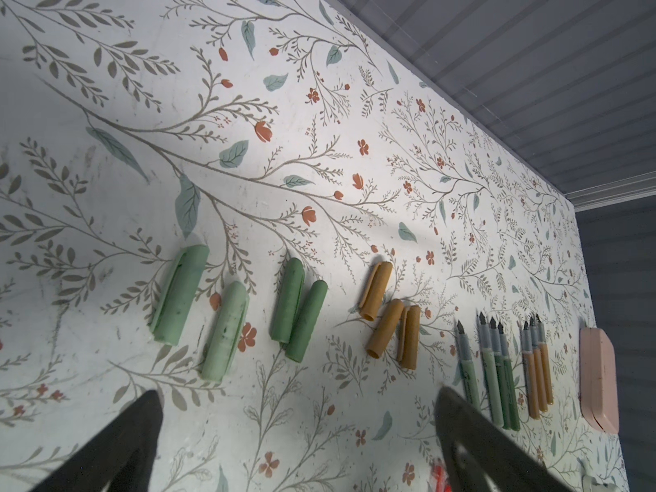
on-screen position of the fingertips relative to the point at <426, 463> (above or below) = Above
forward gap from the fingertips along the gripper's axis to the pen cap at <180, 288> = 0.07 m
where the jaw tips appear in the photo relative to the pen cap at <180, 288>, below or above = Below
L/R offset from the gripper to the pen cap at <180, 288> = Left by 0.07 m
